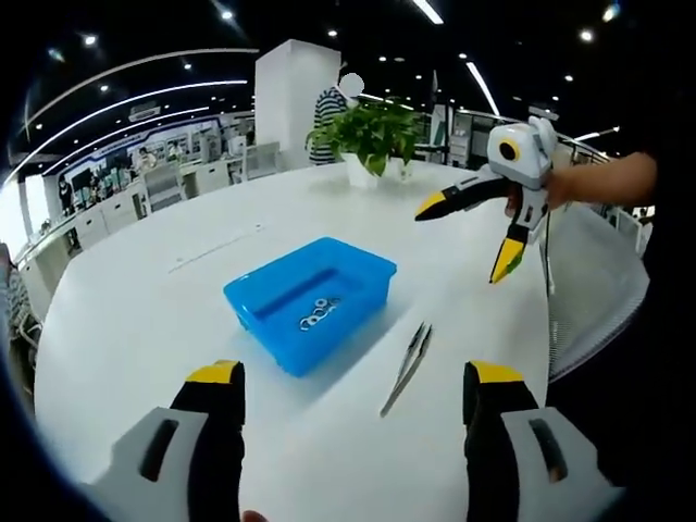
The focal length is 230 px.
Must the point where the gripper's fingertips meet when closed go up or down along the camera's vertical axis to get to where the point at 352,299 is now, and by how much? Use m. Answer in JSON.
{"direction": "up", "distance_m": 0.021}

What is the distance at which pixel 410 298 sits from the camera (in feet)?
0.975

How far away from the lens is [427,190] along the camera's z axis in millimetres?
827

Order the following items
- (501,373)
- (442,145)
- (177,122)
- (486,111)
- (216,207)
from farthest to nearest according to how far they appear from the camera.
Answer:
(486,111), (177,122), (442,145), (216,207), (501,373)

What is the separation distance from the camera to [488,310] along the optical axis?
271mm

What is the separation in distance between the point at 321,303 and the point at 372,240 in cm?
19.8

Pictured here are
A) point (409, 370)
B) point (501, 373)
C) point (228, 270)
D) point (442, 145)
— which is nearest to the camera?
point (501, 373)

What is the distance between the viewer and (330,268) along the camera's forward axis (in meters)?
0.336

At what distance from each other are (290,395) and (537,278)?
0.441 m

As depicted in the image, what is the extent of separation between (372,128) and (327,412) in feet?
2.360

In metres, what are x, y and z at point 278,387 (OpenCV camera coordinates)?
(-0.068, 0.118, 0.182)

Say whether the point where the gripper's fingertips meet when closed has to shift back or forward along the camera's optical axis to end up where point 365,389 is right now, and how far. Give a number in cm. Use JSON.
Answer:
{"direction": "forward", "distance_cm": 7.0}

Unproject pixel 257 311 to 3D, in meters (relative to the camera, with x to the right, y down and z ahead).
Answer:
(-0.117, 0.062, 0.261)

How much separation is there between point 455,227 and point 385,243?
0.676ft

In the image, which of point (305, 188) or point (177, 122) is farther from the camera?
point (177, 122)

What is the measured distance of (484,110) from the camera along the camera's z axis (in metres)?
3.893

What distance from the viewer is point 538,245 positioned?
456 millimetres

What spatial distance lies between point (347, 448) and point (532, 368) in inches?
8.50

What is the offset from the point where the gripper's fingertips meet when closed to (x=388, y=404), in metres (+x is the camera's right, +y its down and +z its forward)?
(0.028, 0.067, 0.056)

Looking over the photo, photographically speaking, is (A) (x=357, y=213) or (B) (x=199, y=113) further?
(B) (x=199, y=113)

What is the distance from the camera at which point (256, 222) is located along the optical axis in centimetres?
52.3

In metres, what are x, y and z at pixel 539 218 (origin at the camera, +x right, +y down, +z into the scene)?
(0.207, -0.048, 0.188)

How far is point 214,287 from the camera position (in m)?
0.304

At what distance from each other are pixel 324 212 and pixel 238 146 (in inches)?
124.12

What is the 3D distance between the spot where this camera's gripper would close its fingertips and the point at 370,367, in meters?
0.103

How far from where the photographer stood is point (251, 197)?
72.5cm

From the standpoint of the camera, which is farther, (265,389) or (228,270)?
(228,270)
